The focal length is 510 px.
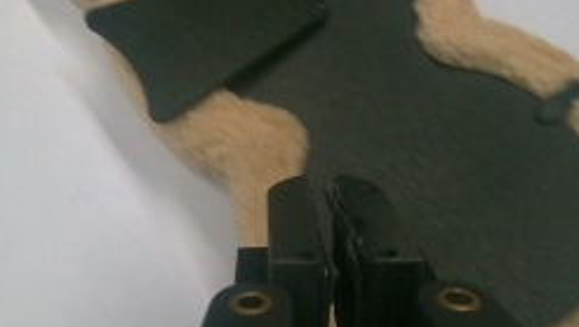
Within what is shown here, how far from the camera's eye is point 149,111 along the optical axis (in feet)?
0.502

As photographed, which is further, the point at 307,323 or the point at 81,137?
the point at 81,137

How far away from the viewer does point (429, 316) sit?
0.218ft

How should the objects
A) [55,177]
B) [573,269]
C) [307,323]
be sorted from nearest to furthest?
[307,323]
[573,269]
[55,177]

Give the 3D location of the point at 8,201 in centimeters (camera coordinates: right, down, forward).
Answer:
(-9.8, 1.3, 17.4)

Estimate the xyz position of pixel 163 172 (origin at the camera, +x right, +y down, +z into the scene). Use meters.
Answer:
(-0.045, 0.003, 0.181)

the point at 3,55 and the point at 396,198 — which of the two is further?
the point at 3,55

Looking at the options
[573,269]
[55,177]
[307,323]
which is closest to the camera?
[307,323]

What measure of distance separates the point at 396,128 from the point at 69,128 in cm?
11.8

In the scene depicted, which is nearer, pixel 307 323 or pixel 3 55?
pixel 307 323

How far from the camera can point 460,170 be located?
15.5 centimetres

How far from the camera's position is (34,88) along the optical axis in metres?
0.195

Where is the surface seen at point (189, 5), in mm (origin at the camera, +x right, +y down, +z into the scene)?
(-34, -53, 175)

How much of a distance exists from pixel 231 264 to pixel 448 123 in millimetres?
83

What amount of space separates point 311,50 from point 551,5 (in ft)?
0.399

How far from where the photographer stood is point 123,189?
0.178 metres

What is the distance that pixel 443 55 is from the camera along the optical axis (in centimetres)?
17.1

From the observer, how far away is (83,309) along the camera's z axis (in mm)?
159

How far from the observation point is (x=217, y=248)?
170 millimetres

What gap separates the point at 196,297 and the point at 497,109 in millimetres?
113

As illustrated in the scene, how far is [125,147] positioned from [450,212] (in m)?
0.114

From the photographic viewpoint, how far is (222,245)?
0.171 meters
